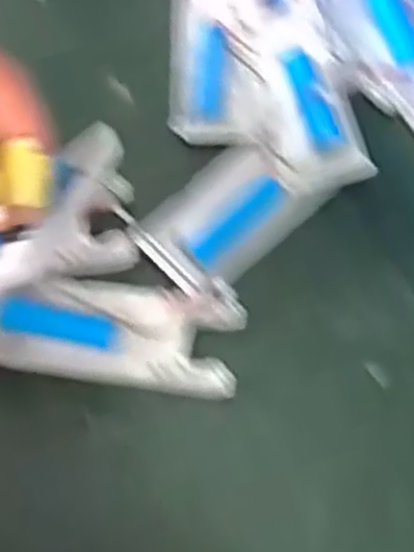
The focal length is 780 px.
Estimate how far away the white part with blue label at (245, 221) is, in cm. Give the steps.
Endpoints: (131, 232), (335, 191)
Actual size ≈ 9.3 cm
Apparent size = √((335 − 131)² + (232 − 191)²) = 208 px
Depth = focal length × actual size / apparent size = 780 × 9.3 / 208 = 34.9 cm
